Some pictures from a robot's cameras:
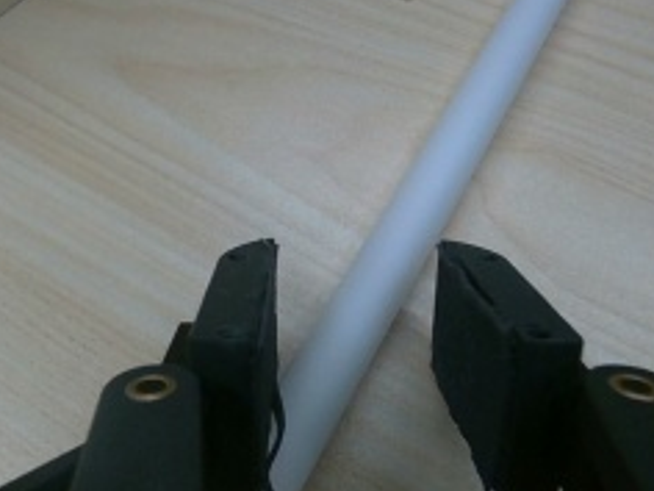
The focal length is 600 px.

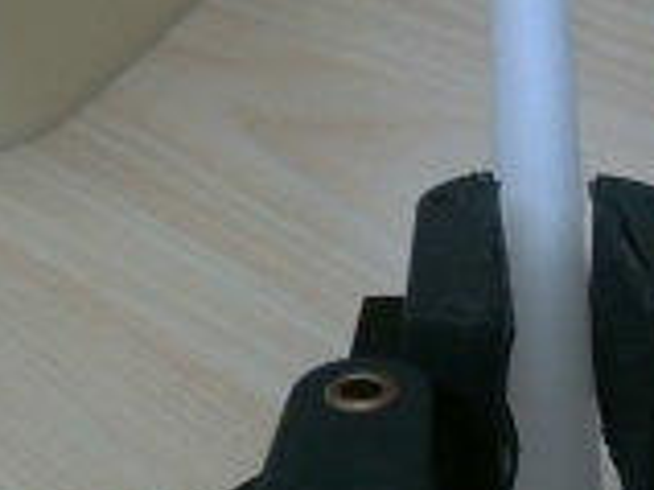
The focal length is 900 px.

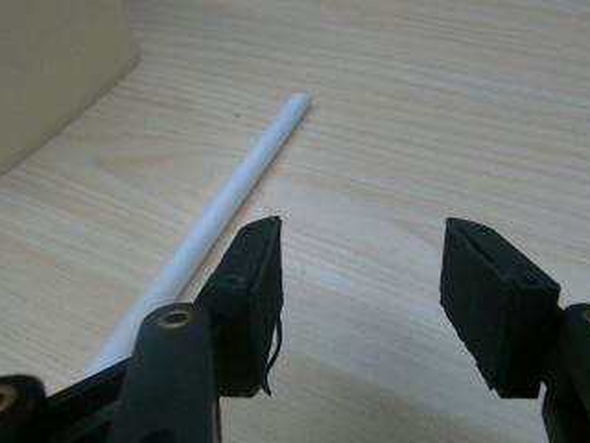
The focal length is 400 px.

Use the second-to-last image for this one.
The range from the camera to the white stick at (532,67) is 127mm.
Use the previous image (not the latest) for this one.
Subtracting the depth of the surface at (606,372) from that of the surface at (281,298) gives 101mm.
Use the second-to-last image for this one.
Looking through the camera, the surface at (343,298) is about 189mm away.
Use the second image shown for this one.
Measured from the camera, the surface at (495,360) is 75mm away.
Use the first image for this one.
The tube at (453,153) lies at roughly 126mm from the camera.
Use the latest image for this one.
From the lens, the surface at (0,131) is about 208mm away.
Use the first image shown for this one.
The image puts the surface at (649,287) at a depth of 119mm.
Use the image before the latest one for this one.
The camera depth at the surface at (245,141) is 216mm.
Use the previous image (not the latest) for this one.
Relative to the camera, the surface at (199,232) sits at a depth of 205mm.
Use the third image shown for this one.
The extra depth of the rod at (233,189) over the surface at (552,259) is 31mm.
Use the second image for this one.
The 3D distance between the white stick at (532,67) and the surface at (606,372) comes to 53mm.
